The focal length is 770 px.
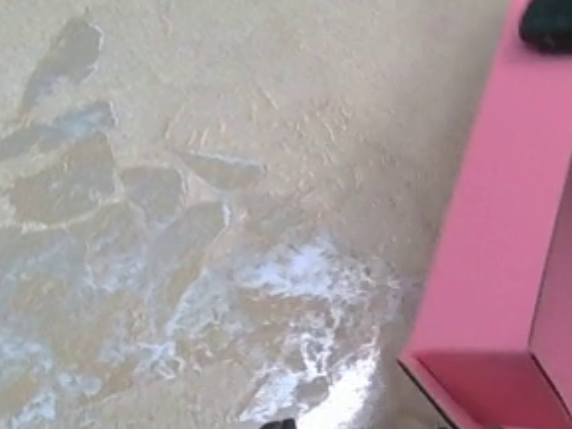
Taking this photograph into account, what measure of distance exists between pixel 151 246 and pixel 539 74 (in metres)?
0.104

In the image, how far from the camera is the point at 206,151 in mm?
216

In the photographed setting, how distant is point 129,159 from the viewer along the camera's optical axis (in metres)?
0.214

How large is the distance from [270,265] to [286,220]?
1.4cm

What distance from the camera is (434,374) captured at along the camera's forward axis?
0.432 feet

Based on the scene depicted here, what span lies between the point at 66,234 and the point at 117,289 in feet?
0.065

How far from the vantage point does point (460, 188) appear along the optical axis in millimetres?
144

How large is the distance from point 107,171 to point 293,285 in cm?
5.7

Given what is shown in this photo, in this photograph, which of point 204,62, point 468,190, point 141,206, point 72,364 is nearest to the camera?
point 468,190

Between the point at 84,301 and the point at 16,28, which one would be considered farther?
the point at 16,28

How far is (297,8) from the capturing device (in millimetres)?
240

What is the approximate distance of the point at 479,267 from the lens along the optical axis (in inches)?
5.18

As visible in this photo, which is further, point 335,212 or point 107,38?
point 107,38

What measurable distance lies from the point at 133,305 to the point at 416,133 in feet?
0.298

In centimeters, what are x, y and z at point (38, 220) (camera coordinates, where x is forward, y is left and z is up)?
(20.5, 6.1, -0.2)

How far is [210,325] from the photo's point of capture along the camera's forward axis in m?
0.192

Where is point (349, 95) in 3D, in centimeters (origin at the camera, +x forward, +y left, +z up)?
(22.6, -1.9, 3.3)

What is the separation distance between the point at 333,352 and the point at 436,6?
0.117 meters

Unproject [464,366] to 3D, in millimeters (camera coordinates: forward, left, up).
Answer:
(127, -30, -26)

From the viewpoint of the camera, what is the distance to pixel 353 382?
0.186 m

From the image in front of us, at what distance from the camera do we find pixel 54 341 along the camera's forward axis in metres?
0.190

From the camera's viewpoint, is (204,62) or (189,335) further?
(204,62)

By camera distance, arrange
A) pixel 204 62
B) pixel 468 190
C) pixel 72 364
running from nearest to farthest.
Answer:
pixel 468 190 → pixel 72 364 → pixel 204 62
